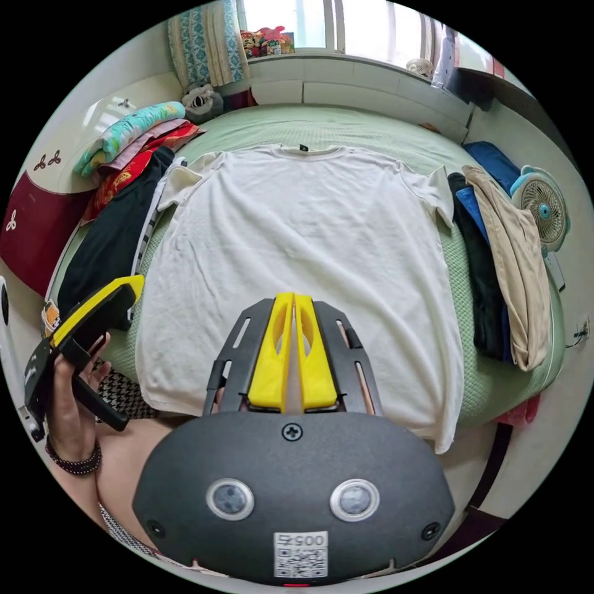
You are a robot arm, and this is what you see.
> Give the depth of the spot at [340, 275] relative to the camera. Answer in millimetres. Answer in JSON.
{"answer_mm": 210}
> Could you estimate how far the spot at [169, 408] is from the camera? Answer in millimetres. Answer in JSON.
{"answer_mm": 178}
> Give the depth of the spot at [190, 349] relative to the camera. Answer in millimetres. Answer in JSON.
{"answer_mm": 196}
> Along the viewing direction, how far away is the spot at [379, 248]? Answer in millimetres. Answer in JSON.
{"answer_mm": 223}
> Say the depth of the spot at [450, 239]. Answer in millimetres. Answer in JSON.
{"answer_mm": 224}
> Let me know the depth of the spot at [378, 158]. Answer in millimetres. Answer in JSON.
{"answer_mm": 322}
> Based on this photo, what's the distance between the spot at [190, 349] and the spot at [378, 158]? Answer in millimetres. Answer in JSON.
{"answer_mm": 558}
